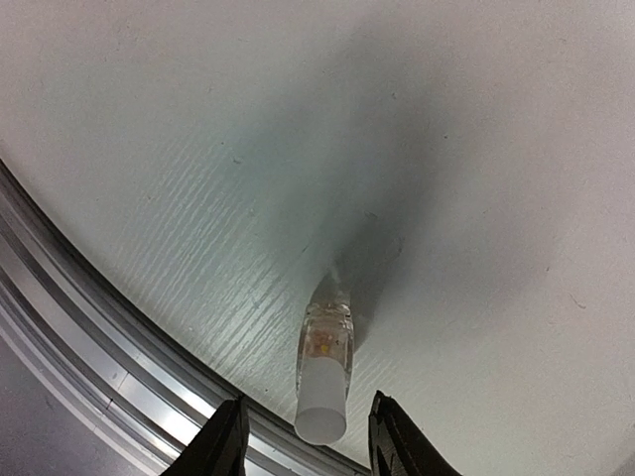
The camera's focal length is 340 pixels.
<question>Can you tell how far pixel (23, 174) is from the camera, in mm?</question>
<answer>The depth is 153mm.</answer>
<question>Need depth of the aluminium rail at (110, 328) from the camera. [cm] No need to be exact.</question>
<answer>15cm.</answer>
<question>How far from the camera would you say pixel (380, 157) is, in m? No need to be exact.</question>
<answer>About 0.14m.</answer>
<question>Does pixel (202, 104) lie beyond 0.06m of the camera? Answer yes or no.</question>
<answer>yes</answer>
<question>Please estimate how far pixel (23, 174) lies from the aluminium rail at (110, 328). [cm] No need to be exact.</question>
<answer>They're about 11cm apart.</answer>
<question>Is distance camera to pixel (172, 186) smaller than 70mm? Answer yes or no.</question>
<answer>no</answer>
